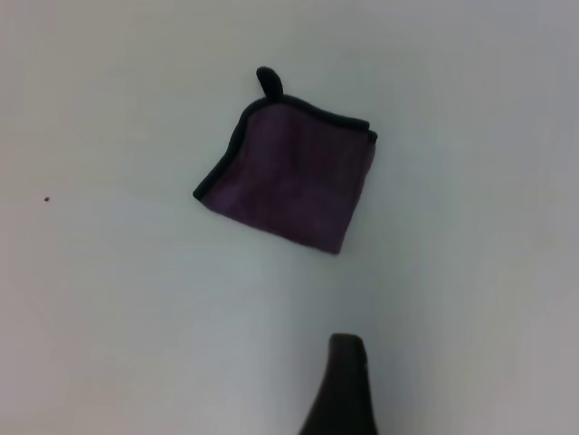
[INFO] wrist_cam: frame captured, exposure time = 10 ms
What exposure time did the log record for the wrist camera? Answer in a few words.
10 ms
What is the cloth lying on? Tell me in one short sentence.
The cloth is lying on a plain, pale surface.
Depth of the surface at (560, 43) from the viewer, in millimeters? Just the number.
516
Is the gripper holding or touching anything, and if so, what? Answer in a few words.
Nothing that can be seen
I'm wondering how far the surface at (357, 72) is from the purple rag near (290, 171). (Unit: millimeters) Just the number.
121
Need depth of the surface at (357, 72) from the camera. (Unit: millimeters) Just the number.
503
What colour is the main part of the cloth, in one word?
Purple
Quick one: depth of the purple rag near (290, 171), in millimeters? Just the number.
460
